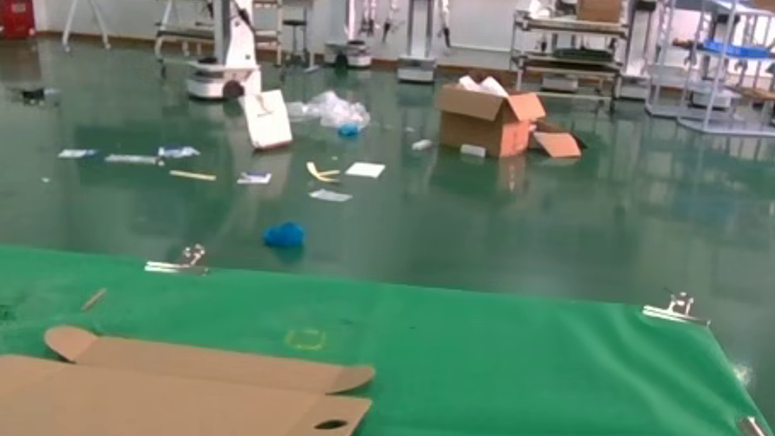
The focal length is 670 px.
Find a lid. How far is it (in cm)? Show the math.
Location: (80, 348)
Endpoints: (46, 341), (365, 384)
Span in the image = sqrt((365 - 46)^2 + (384 - 341)^2) = 322 px
True span: about 29.5 cm
Depth = focal length * true span / span in the image = 670 * 29.5 / 322 = 61.4 cm
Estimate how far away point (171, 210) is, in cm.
301.7
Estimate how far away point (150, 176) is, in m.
3.443
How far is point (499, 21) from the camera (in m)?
6.511
